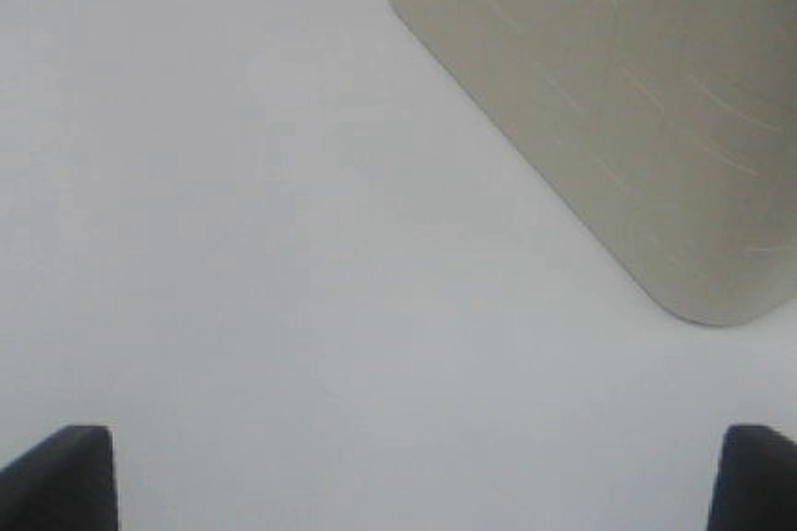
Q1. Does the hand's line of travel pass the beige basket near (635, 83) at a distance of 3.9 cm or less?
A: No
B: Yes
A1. A: No

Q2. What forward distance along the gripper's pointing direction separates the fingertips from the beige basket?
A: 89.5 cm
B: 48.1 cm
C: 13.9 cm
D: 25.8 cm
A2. D: 25.8 cm

